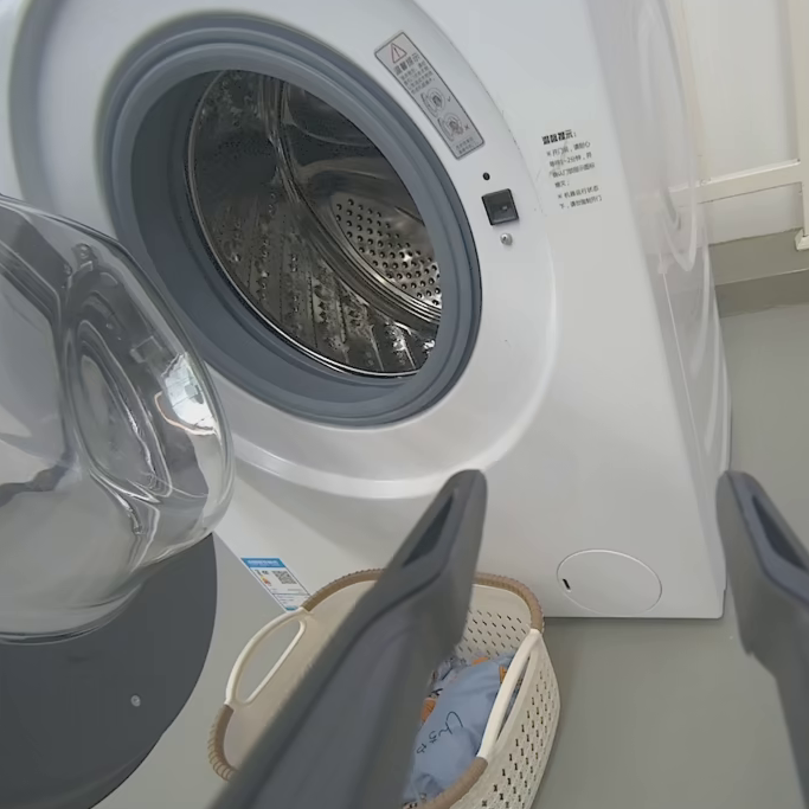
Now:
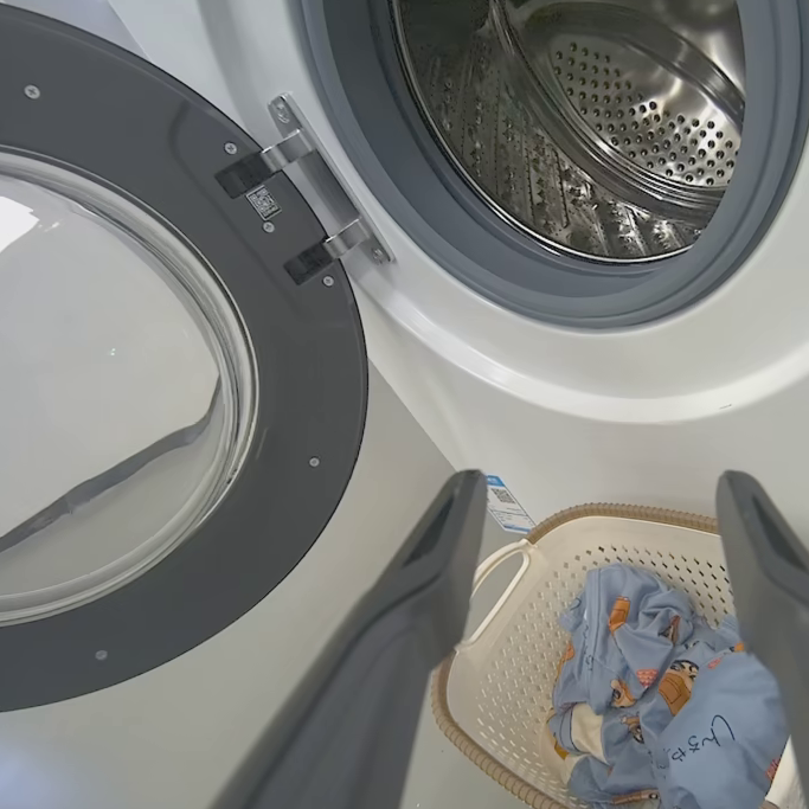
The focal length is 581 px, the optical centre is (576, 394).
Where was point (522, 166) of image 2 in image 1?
[305, 292]
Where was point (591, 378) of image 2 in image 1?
[357, 465]
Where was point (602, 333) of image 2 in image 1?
[364, 429]
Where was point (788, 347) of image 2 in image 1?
[494, 436]
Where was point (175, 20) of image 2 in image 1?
out of view
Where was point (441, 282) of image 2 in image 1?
[225, 389]
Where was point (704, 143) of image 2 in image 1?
hidden
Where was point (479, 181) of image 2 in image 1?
[263, 308]
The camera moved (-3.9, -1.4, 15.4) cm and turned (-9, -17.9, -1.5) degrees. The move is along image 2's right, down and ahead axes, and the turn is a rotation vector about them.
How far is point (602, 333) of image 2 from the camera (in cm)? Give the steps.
Same point in image 1: (364, 429)
Lens distortion: small
With the camera's turn undone = (364, 429) rotated by (9, 17.9, 1.5) degrees = (555, 334)
Disparity in x = 555 - 602 = -47 px
Pixels from centre = 555 - 576 = -21 px
Depth = (focal length · move right - pixels from centre · move ahead) / disparity = (581 · (-3.9) - (-21) · 15.4) / (-47) = (-2265.9 - (-323.4)) / (-47) = -1942.5 / (-47) = 41.3 cm
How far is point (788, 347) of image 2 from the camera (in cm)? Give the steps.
Same point in image 1: (494, 436)
Lens distortion: small
With the camera's turn undone = (494, 436) rotated by (9, 17.9, 1.5) degrees = (678, 344)
Disparity in x = 678 - 788 = -110 px
Pixels from centre = 678 - 576 = 102 px
Depth = (focal length · move right - pixels from centre · move ahead) / disparity = (581 · (-3.9) - 102 · 15.4) / (-110) = (-2265.9 - 1570.8) / (-110) = -3836.7 / (-110) = 34.9 cm
